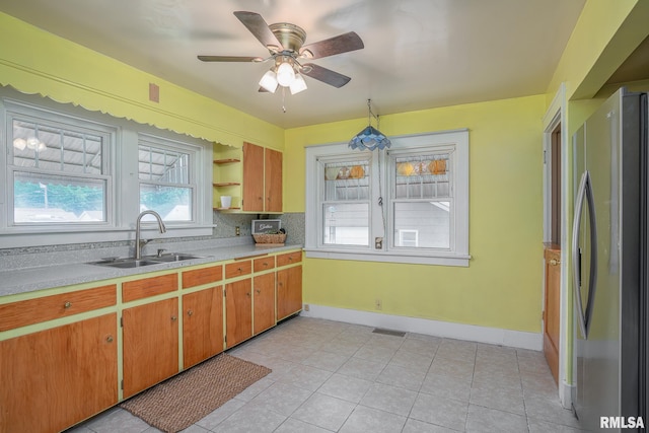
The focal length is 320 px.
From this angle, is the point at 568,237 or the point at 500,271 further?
the point at 500,271

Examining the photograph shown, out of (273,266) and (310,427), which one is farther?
(273,266)

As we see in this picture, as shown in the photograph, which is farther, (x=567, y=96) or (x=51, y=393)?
(x=567, y=96)

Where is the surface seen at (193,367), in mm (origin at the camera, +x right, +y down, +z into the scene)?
(-1104, 1270, 2697)

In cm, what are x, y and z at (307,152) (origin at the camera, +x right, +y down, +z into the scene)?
(-22, -83, 415)

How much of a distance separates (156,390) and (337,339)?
1.71 meters

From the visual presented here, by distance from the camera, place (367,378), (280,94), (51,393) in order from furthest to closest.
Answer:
(280,94) → (367,378) → (51,393)

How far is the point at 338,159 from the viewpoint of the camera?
4.06 metres

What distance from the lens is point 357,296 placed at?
12.7ft

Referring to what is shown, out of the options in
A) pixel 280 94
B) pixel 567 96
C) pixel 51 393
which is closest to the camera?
pixel 51 393

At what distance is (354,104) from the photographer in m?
3.37

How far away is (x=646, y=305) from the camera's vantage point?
3.77 ft

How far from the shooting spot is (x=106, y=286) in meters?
2.06

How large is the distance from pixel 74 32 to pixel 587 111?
334 cm

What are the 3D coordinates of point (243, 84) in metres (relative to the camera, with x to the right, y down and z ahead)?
(-0.71, -1.16, 2.82)

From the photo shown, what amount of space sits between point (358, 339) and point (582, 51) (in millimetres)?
2934

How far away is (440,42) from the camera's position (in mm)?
2146

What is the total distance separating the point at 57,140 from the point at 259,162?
188cm

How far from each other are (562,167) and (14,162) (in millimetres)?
3782

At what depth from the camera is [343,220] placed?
4.09 m

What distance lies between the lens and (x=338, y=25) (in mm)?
1958

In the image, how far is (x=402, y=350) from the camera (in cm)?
310

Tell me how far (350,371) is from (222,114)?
9.07 ft
